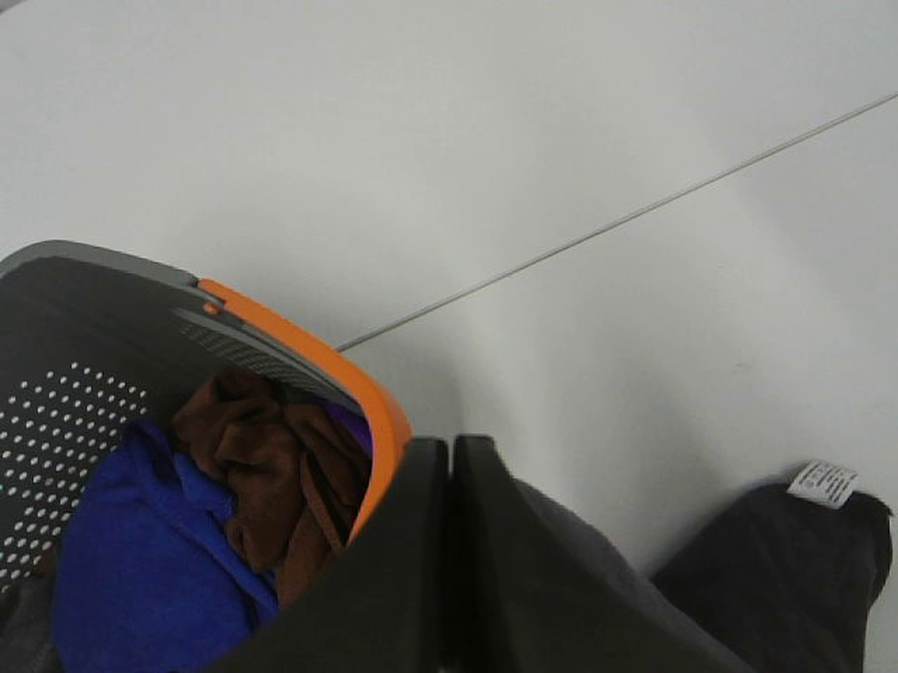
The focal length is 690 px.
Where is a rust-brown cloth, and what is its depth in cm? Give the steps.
Position in the image: (295, 468)
Endpoints: (236, 503), (336, 422)
Span in pixels = sqrt((336 - 236)^2 + (503 - 422)^2) = 129 px
True span ≈ 7.3 cm
Depth = focal length * true span / span in pixels = 690 * 7.3 / 129 = 39.0 cm
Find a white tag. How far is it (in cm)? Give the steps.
Position in the image: (828, 484)
Endpoints: (817, 502), (830, 463)
Span in pixels = sqrt((830 - 817)^2 + (502 - 463)^2) = 41 px
True span ≈ 2.3 cm
Depth = focal length * true span / span in pixels = 690 * 2.3 / 41 = 38.7 cm
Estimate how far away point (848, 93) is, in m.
0.48
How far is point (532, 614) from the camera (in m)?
0.07
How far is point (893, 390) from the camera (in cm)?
39.8
